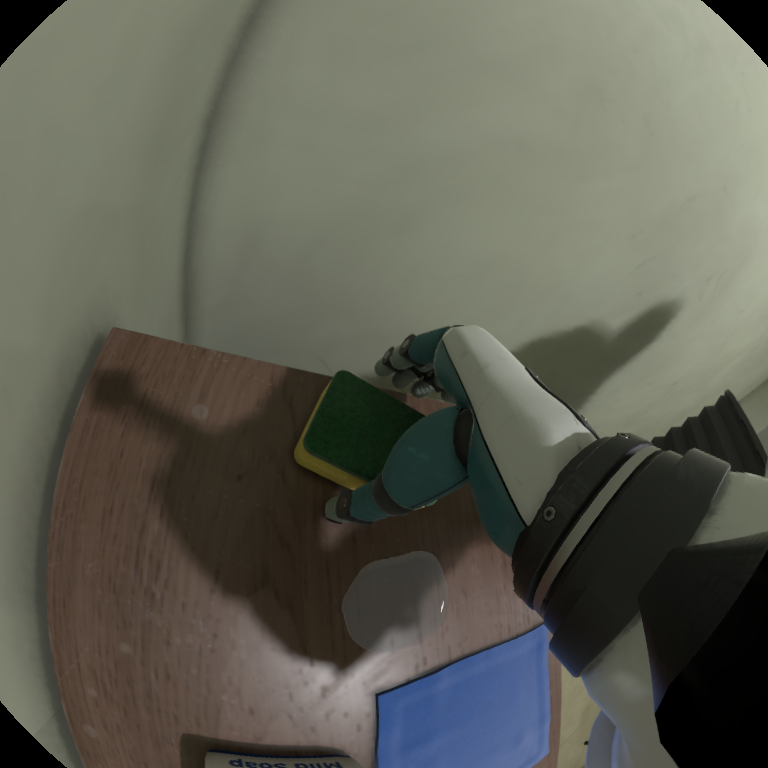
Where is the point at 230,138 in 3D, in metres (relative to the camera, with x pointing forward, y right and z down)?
(0.206, -0.158, -0.252)

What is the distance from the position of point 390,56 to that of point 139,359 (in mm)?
331

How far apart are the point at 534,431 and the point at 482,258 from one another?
36.6 centimetres

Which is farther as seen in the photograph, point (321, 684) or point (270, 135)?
point (270, 135)

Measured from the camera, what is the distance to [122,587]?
89mm

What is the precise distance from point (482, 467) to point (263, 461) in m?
0.142

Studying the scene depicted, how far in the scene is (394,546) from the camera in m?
0.185

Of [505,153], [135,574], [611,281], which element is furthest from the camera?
[611,281]

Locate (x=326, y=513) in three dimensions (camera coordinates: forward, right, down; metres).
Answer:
(0.160, -0.033, 0.075)

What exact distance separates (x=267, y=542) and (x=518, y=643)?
0.228 metres

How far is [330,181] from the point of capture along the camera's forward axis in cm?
27.1

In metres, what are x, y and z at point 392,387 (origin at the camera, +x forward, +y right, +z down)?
(0.643, 0.018, 0.007)

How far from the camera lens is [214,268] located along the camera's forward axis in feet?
1.131

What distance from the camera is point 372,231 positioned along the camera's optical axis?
33.3cm

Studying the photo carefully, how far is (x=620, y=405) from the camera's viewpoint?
88.3 centimetres

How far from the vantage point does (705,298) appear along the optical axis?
40.8 centimetres

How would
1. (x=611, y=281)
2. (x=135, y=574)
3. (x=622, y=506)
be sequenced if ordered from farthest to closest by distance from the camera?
(x=611, y=281) → (x=135, y=574) → (x=622, y=506)

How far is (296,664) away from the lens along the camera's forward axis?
0.113 metres

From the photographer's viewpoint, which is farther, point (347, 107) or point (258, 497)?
point (347, 107)

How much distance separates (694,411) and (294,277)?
91.89 inches

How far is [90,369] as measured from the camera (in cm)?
14.4

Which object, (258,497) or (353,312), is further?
(353,312)

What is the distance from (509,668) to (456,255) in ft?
1.526
